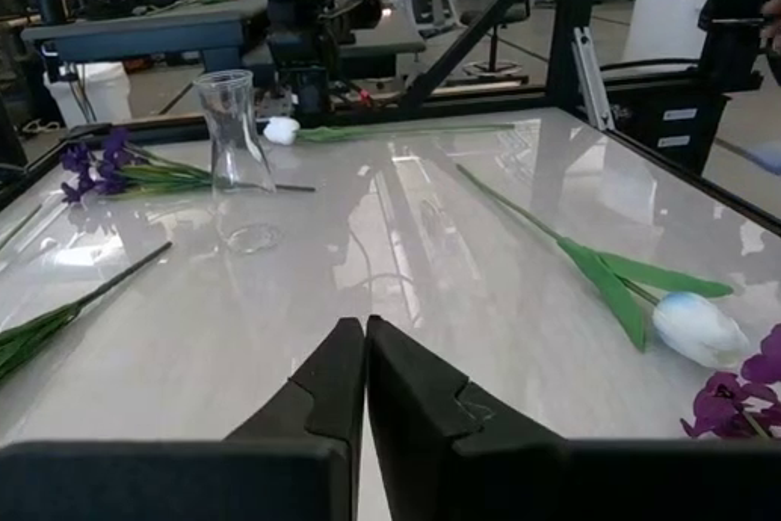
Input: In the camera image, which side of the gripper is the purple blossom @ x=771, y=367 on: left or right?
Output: Right
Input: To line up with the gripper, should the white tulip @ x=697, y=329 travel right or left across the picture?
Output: Left
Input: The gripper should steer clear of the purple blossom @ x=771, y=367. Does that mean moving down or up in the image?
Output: Up
